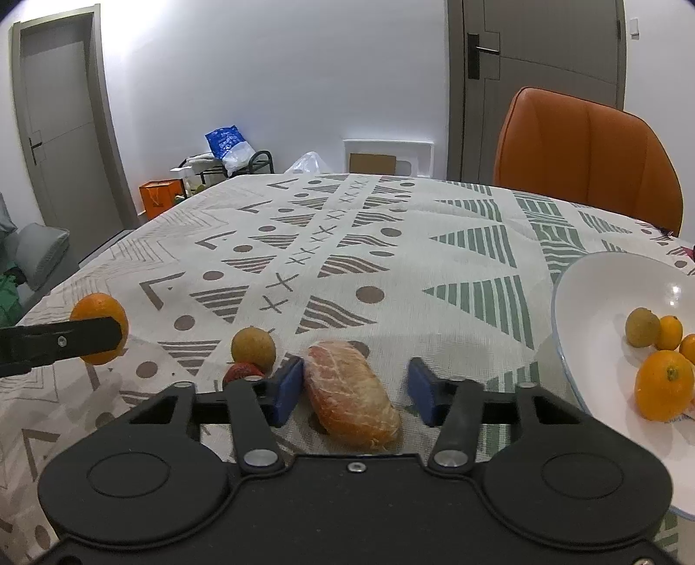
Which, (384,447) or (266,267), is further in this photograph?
(266,267)

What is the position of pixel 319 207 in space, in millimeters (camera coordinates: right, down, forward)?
(-42, -89, 356)

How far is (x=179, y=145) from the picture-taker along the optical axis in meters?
1.908

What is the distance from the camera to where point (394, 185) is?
1.323ft

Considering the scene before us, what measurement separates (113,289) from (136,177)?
2648 millimetres

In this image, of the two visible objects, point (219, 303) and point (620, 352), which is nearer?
point (620, 352)

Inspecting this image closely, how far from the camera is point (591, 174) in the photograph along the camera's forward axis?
1.751ft

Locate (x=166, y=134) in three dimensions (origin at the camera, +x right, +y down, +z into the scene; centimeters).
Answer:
(-140.1, -111.3, 188.5)

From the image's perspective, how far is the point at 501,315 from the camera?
19.5cm

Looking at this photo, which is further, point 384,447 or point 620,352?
point 620,352

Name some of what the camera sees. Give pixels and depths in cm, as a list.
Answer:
- white plate [582,304]: 16.5 cm
- small yellow fruit [253,347]: 16.7 cm

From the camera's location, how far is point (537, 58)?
1037 mm

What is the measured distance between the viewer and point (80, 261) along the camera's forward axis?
1811 mm

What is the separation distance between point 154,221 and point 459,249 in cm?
39.0

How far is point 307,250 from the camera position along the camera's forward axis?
270 millimetres

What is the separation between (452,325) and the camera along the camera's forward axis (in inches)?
7.55

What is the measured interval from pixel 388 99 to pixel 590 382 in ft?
5.279

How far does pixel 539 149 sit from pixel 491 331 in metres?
0.511
